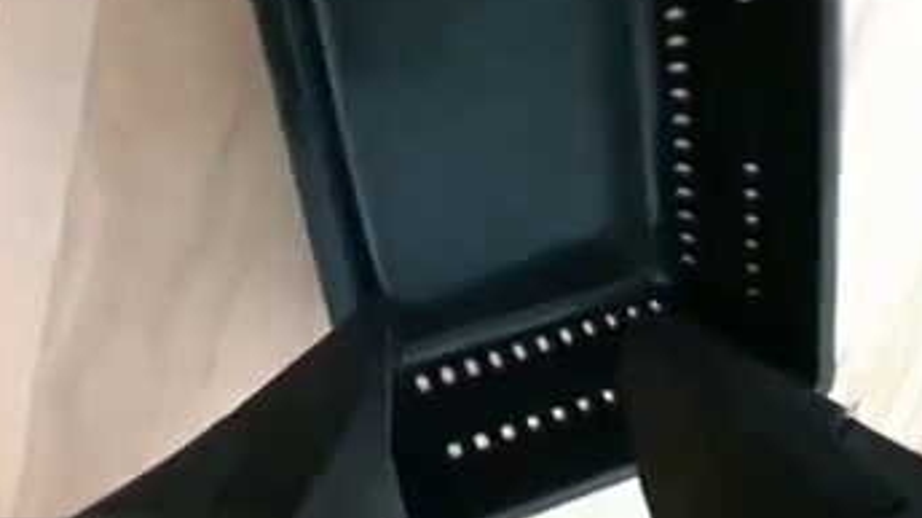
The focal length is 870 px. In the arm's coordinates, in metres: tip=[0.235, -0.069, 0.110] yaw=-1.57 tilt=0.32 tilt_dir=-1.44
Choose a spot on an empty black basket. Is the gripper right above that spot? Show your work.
Empty black basket: at (540, 106)
Going straight down, the gripper lands at: (332, 126)
Offset right in the image ≈ 0.056 m
Offset up in the image ≈ 0.001 m
Image right, in the arm's axes = (cos(yaw), sin(yaw)) = (cos(-1.57), sin(-1.57)) = (0.001, -1.000)
Image up, in the arm's axes = (-sin(yaw), cos(yaw)) = (1.000, 0.001)
Move = offset right * image right + offset up * image up = 0.056 * (0.001, -1.000) + 0.001 * (1.000, 0.001) = (0.001, -0.056) m
Target = tip + move = (0.235, -0.069) + (0.001, -0.056) = (0.236, -0.125) m
Distance to move = sqrt(0.001^2 + (-0.056)^2) = 0.056 m
Lined up (within 0.02 m)? 0.056 >= 0.02, so no
